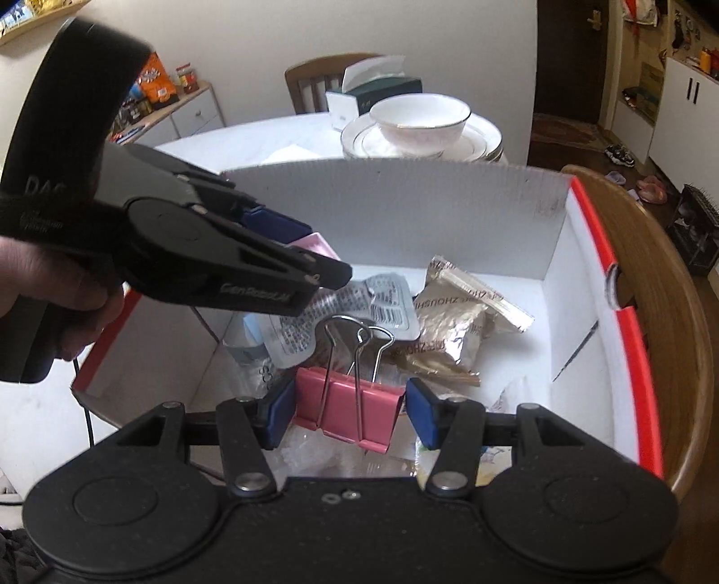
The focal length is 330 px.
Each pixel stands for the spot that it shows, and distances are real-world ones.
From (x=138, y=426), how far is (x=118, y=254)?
0.182ft

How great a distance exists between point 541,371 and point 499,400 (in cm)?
6.0

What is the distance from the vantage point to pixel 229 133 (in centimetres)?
62.3

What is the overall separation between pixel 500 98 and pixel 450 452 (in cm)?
134.2

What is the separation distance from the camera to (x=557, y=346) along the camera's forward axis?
0.693 feet

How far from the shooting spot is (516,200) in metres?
0.214

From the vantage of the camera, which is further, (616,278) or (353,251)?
(353,251)

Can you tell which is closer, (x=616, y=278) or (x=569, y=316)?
(x=616, y=278)

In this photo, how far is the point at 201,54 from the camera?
98.8 cm

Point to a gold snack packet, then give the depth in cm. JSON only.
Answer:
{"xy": [454, 324], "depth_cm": 20.3}

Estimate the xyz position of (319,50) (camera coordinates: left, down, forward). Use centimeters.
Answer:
(12.1, -95.1, 97.1)

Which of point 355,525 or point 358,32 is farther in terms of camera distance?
point 358,32

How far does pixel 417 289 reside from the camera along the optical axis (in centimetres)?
27.9

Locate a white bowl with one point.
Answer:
(420, 121)

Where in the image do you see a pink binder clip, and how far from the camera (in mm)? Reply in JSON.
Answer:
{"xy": [346, 411], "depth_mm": 136}

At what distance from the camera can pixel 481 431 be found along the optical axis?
0.248 feet

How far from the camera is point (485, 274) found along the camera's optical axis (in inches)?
10.87

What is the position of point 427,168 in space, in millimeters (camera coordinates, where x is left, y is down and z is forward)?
(-52, -97, 216)

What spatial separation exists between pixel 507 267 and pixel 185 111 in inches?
50.93

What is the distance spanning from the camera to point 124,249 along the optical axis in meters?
0.089

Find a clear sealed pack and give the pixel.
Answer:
[351,310]
